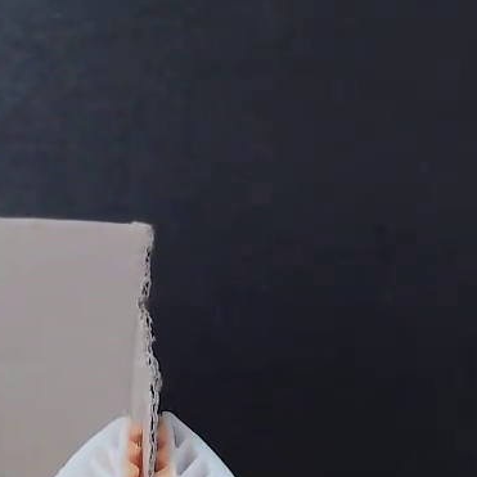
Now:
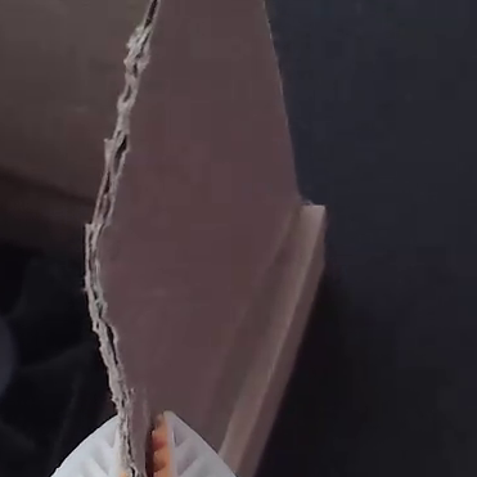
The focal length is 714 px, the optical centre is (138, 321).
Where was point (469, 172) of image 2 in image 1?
[352, 474]
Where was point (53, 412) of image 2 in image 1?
out of view
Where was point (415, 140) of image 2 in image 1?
[291, 452]
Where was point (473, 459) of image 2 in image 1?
out of view
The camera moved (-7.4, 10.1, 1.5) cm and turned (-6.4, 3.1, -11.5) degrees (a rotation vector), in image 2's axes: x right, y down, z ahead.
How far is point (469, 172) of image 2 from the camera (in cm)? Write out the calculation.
Same point in image 1: (352, 474)
Lens distortion: too large to triangulate
Depth: about 24.5 cm
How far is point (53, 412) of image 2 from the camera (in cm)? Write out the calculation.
Same point in image 1: out of view, so can't triangulate
Depth: about 25.0 cm
